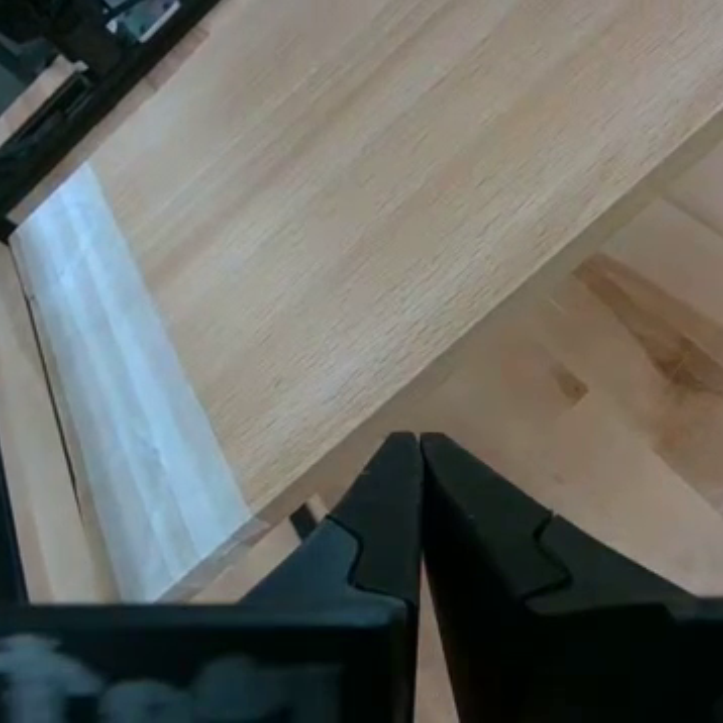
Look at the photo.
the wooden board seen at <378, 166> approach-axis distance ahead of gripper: 10.7 centimeters
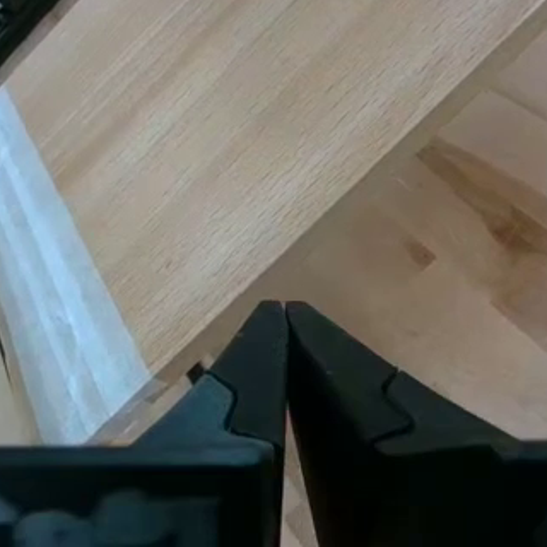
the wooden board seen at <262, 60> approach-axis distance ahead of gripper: 10.8 centimeters
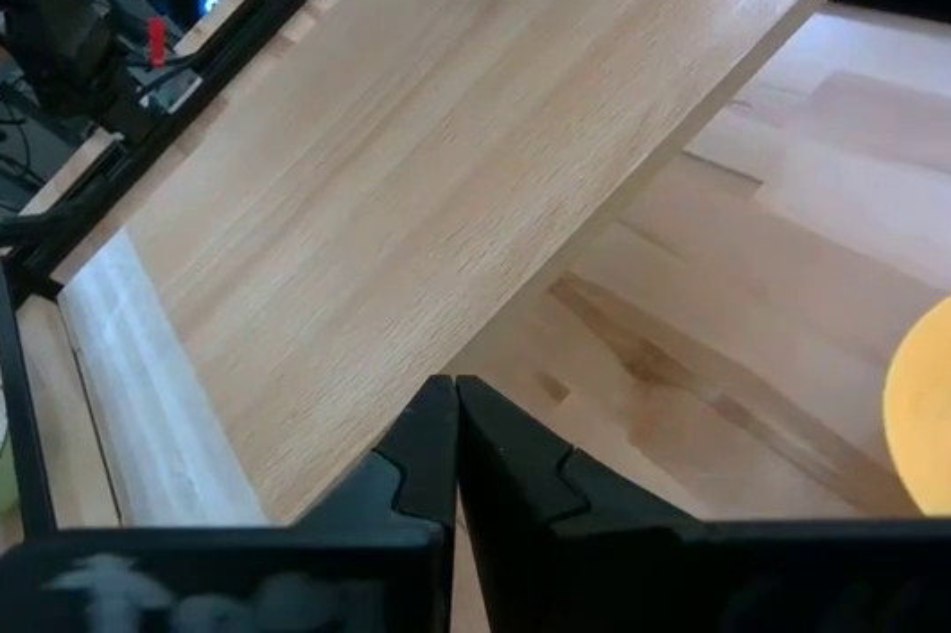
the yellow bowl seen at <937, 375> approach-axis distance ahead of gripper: 9.1 centimeters
